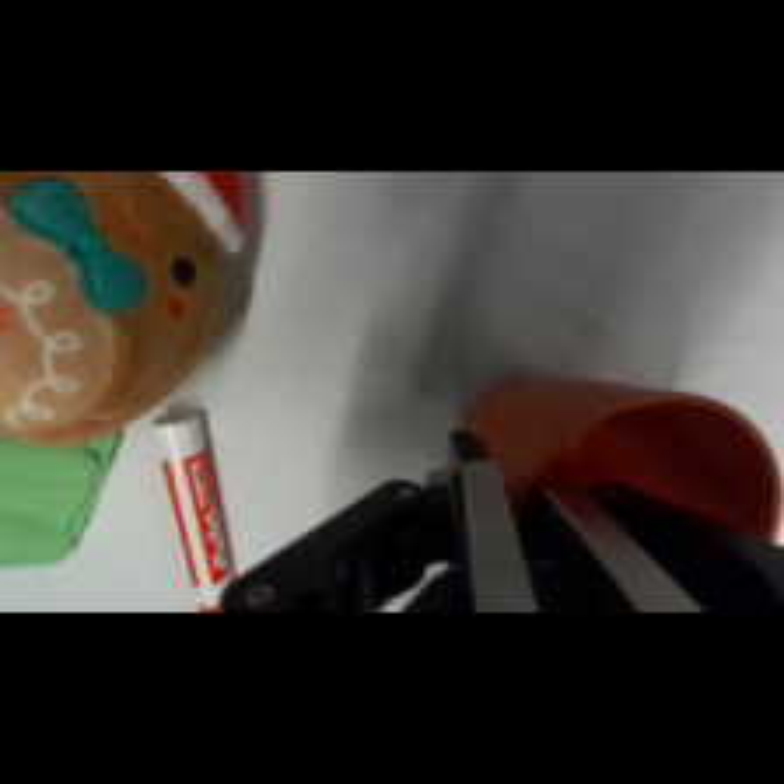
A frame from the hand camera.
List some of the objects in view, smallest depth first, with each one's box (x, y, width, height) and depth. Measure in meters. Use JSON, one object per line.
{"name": "gingerbread plush toy", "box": [0, 172, 242, 272], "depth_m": 0.109}
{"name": "red and white marker", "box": [154, 413, 80, 199], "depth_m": 0.174}
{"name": "green cloth", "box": [0, 434, 122, 133], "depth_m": 0.177}

